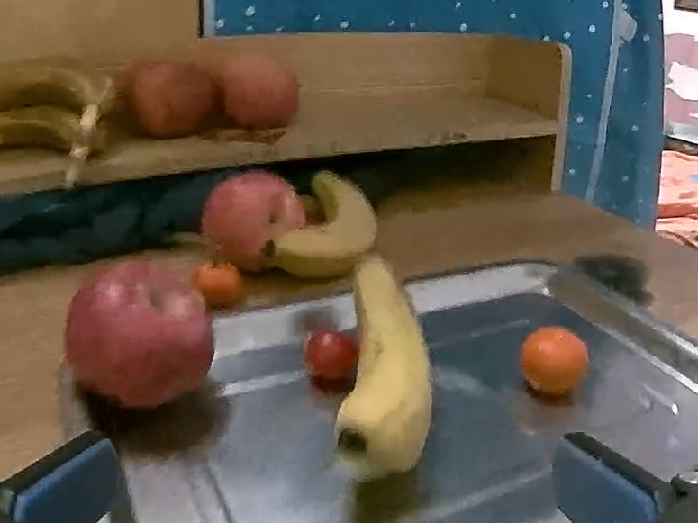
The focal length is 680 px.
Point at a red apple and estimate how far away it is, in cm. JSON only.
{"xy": [139, 329], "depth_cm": 26.6}
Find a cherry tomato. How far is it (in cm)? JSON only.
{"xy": [329, 353], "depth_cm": 31.4}
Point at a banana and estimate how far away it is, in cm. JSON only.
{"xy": [384, 421], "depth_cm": 21.7}
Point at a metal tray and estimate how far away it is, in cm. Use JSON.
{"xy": [239, 519], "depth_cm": 23.5}
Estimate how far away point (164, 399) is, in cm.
27.8
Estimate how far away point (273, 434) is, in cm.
28.2
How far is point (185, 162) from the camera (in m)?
0.46
